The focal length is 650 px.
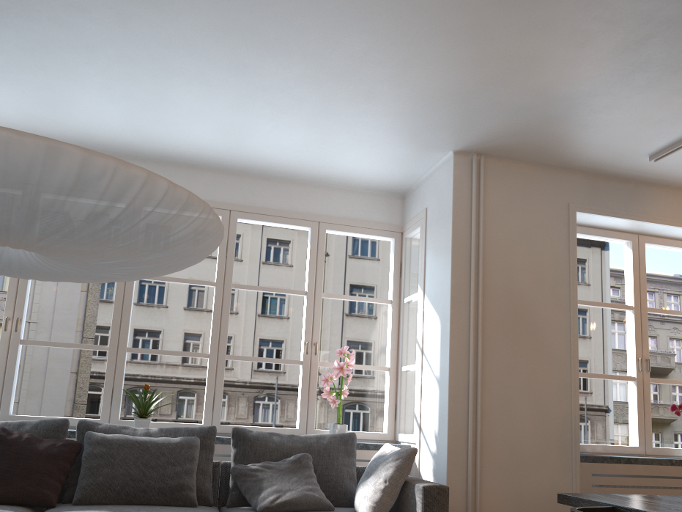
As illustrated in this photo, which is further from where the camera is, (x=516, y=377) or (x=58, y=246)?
(x=516, y=377)

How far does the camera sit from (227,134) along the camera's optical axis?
14.4 ft

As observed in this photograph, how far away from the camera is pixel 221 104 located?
3.98 m

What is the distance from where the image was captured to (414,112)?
3.95 metres

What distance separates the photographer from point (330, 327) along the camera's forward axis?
2185 inches

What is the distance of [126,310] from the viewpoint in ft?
15.0

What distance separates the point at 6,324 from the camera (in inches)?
169

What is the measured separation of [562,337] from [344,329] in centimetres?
5131

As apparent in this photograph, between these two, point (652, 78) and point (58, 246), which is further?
point (652, 78)

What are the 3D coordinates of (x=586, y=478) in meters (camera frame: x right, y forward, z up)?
(1.61, 4.15, -1.46)

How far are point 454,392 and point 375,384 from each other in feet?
166

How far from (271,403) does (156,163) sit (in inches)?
2101

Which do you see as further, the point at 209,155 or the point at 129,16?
the point at 209,155

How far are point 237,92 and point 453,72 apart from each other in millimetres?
1238

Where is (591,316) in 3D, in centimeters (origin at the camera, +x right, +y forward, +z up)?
(1951, 5013, -471)

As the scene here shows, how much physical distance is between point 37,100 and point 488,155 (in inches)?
115

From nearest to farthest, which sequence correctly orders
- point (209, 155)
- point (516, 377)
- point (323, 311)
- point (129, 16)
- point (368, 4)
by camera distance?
point (368, 4)
point (129, 16)
point (516, 377)
point (209, 155)
point (323, 311)

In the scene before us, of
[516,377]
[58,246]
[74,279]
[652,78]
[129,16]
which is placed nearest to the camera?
[58,246]

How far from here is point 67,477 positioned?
3718mm

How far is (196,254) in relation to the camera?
2393 millimetres

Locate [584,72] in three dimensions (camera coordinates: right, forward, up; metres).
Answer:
(1.26, 3.42, 0.95)

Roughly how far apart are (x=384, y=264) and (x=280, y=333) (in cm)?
1117

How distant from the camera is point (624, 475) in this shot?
14.5ft
